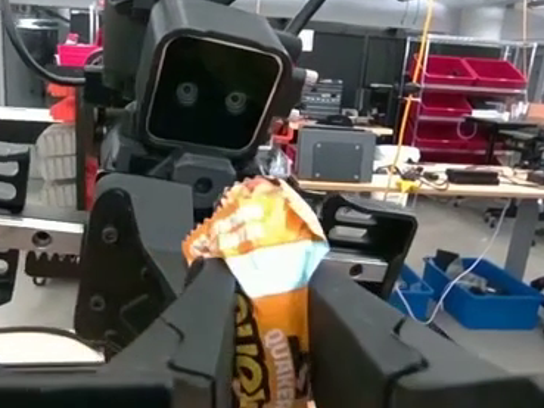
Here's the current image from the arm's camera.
point <19, 165> camera distance ... 0.15 m
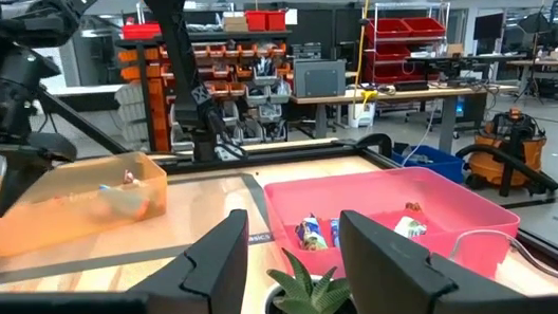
point <304, 102> camera distance ... 2.37 m
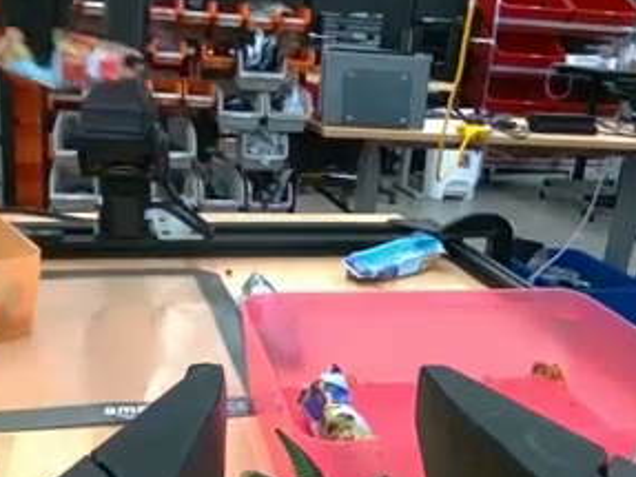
point <444, 12> camera distance ... 4.76 m
